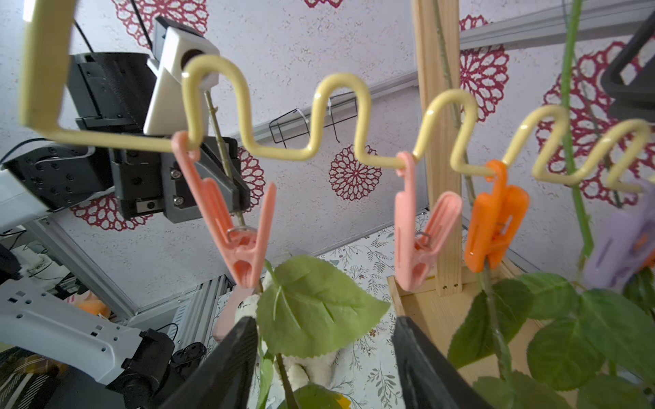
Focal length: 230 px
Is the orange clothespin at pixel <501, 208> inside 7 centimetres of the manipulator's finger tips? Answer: No
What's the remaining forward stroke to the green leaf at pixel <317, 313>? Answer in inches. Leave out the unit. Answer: 1.7
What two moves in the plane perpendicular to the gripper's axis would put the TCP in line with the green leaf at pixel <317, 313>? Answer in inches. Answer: left: 0.2, down: 1.7
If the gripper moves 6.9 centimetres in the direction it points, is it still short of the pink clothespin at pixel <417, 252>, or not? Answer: No
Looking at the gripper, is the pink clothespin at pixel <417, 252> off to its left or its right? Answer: right
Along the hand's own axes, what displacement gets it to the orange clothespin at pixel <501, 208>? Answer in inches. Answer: right: 3.7, up: 1.2, forward: 1.8
